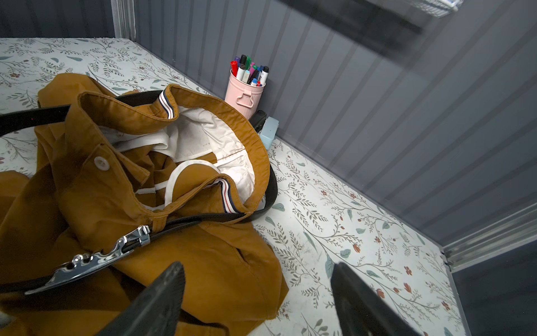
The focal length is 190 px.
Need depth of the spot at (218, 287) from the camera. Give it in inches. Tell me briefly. The spot at (218, 287) is at a depth of 7.3 inches.
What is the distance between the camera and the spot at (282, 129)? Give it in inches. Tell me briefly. Relative to the camera, the spot at (282, 129) sits at a depth of 22.6 inches.
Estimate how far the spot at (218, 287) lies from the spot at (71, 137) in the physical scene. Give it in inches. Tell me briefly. As the crow flies, the spot at (71, 137) to the spot at (218, 287) is 7.8 inches.
